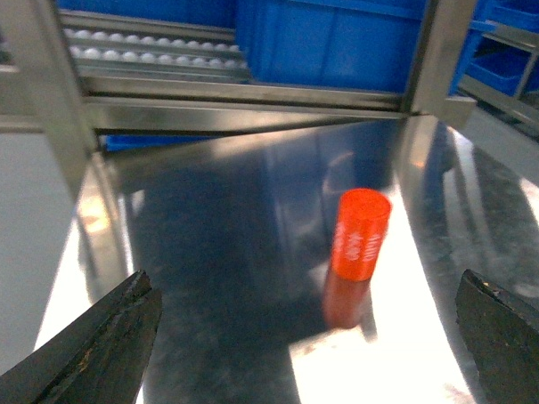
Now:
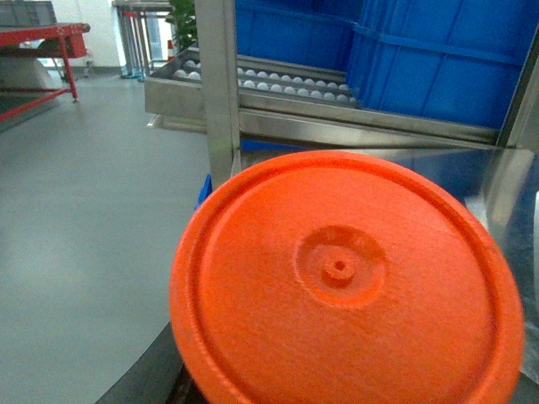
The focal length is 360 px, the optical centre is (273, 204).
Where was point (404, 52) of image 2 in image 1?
[290, 8]
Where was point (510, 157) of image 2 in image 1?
[415, 125]
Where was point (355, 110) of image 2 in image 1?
[240, 86]
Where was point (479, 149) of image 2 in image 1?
[385, 119]
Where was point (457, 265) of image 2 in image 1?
moved
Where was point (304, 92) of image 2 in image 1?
[183, 60]
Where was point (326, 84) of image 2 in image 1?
[214, 46]
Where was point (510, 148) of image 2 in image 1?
[416, 115]
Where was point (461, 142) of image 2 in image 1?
[366, 113]
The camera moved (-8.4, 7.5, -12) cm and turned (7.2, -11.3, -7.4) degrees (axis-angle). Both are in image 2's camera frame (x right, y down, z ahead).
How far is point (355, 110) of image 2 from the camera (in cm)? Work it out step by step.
Same point in image 1: (240, 86)
Lens distortion: small
Corrected for the turn = (240, 86) rotated by (-7.2, 11.3, 7.4) degrees = (323, 135)
Disparity in x = 323 - 355 = -32 px
Pixels from centre = 323 - 273 = 50 px
Depth = (focal length * move right - pixels from centre * move ahead) / disparity = (360 * (-8.4) - 50 * (-12)) / (-32) = (-3024 - (-600)) / (-32) = -2424 / (-32) = 75.8 cm
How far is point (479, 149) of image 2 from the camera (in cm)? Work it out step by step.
Same point in image 1: (385, 119)
Lens distortion: small
Corrected for the turn = (385, 119) rotated by (-7.2, 11.3, 7.4) degrees = (474, 181)
Disparity in y = 181 - 149 = 32 px
Pixels from centre = 181 - 204 = -23 px
Depth = (focal length * move down - pixels from centre * move ahead) / disparity = (360 * 7.5 - (-23) * (-12)) / 32 = (2700 - 276) / 32 = 2424 / 32 = 75.8 cm
